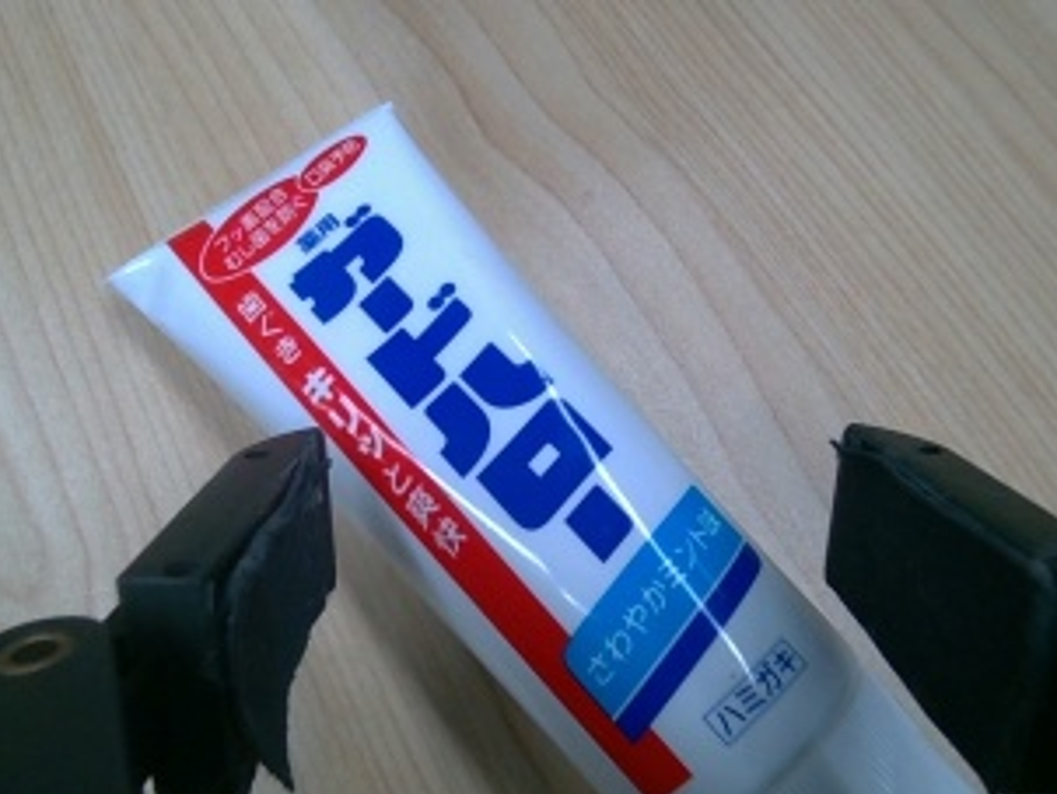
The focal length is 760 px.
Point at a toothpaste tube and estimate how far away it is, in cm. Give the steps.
Pixel: (477, 456)
Endpoints: (462, 634), (671, 454)
Span in pixels = sqrt((671 - 462)**2 + (634 - 454)**2) = 276 px
True span ~ 3.8 cm
Distance = focal length * true span / span in pixels = 760 * 3.8 / 276 = 10.5 cm
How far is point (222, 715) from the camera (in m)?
0.064
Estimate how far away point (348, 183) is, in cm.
12.9
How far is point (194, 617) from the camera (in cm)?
6.2
